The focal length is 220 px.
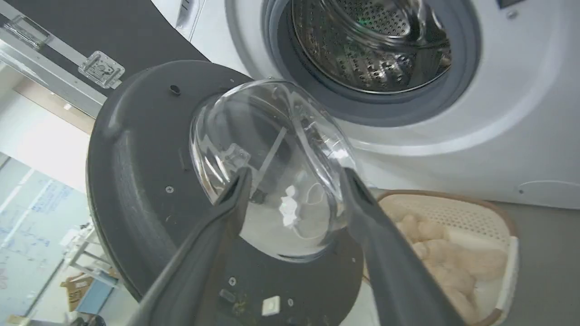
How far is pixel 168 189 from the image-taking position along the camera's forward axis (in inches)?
8.30

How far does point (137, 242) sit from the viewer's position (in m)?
0.180

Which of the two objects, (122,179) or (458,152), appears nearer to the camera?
(122,179)

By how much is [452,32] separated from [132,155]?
39.1 cm

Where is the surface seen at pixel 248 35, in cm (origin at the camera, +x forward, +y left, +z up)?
(44.1, 8.1, 24.6)

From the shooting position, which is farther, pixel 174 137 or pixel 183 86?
pixel 183 86

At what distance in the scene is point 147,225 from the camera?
0.187m

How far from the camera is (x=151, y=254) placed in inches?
7.02

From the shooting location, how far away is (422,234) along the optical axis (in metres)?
0.471

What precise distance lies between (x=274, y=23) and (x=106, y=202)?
1.212 feet

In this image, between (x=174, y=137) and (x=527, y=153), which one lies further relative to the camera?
(x=527, y=153)

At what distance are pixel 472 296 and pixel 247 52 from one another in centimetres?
63.8

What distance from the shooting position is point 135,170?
0.653 ft

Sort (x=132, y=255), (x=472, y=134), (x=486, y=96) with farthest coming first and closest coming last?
(x=472, y=134) → (x=486, y=96) → (x=132, y=255)

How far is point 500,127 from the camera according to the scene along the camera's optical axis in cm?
33.9

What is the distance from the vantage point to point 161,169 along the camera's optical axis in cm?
21.4

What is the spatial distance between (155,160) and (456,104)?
0.436 m

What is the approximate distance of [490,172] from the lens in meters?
0.423

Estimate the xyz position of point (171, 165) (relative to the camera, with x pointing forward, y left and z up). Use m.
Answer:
(0.222, 0.117, -0.006)

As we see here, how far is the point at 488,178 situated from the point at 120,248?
23.00 inches

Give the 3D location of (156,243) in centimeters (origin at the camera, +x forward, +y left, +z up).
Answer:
(18.3, 11.0, -7.0)

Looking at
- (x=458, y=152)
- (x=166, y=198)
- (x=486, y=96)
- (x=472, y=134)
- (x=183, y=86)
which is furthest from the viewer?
(x=458, y=152)

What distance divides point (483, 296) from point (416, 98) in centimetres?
36.9
